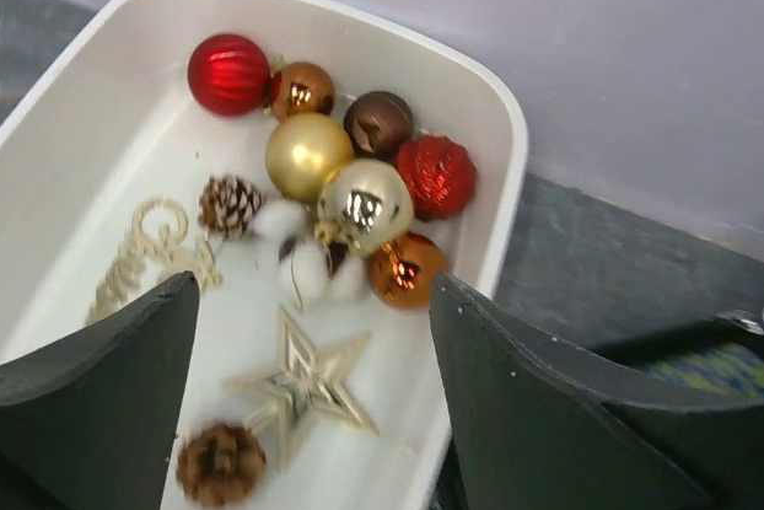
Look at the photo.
1. Pushing it away from the image centre, which direction does the pine cone go: left or right?
(A) right
(B) left
B
2. If this photo were printed and then turned round through a full circle, which side would the pine cone be on, right or left?
(A) left
(B) right
A
